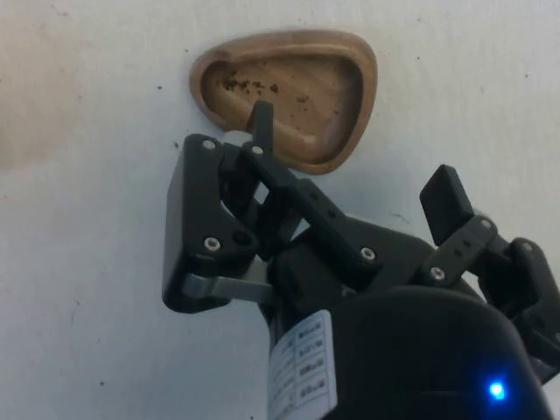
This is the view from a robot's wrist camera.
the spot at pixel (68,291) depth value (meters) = 0.361
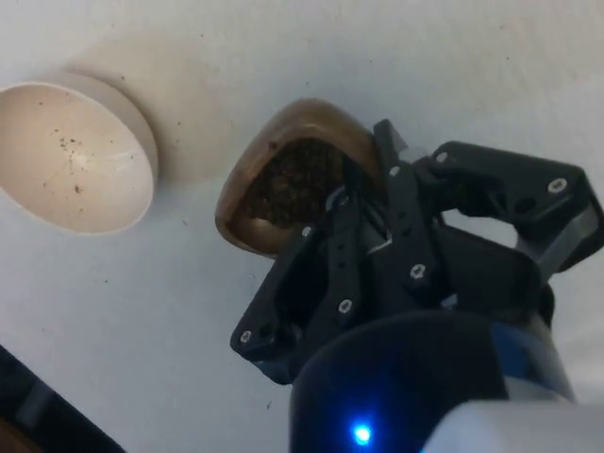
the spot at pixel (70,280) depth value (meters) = 0.542
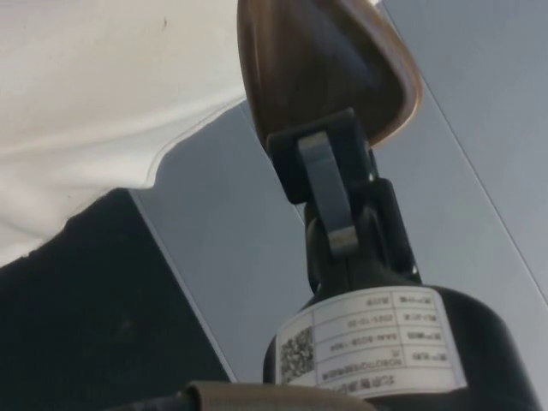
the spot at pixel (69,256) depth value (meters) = 1.333
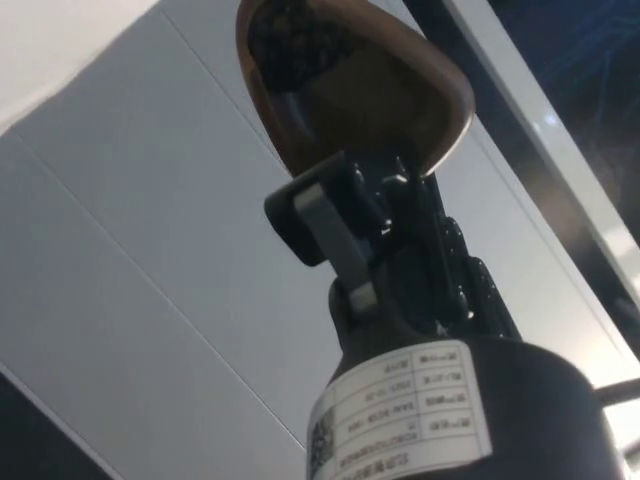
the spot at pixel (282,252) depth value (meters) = 1.383
